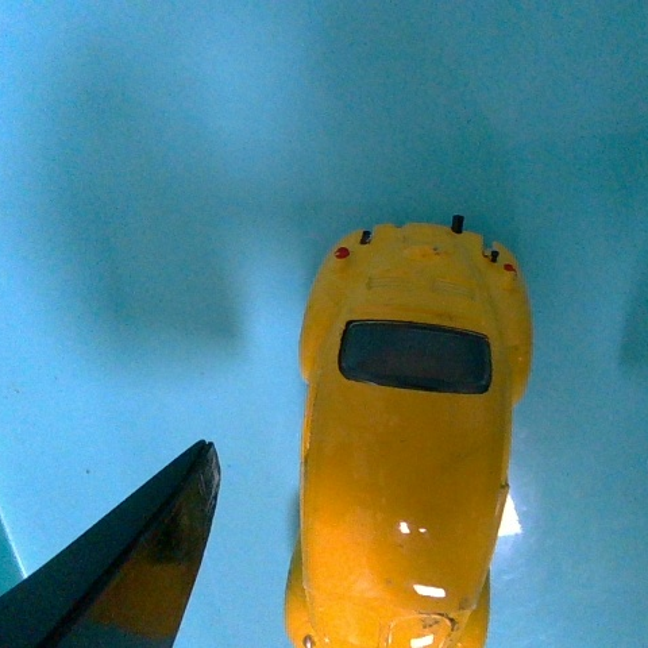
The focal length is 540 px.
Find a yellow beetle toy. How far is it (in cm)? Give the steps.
Position in the image: (407, 444)
Edge pixels: (304, 427), (510, 439)
Apparent size = √((510 − 304)² + (439 − 427)²) = 206 px
Physical size ≈ 3.4 cm
Depth = focal length × physical size / apparent size = 540 × 3.4 / 206 = 8.9 cm
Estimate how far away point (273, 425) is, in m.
0.131
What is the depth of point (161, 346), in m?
0.129
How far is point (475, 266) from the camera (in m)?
0.101
